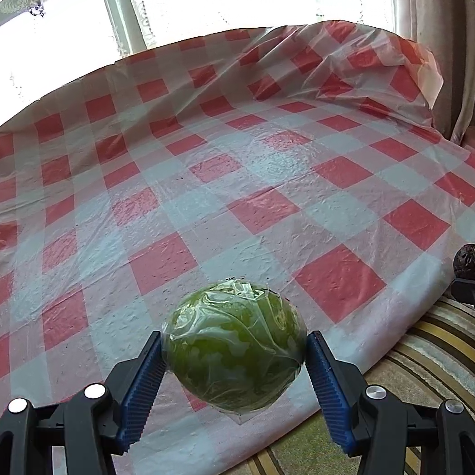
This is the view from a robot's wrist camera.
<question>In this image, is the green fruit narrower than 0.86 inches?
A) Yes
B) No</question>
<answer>B</answer>
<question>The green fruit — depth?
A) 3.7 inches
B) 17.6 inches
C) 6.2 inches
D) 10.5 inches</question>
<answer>A</answer>
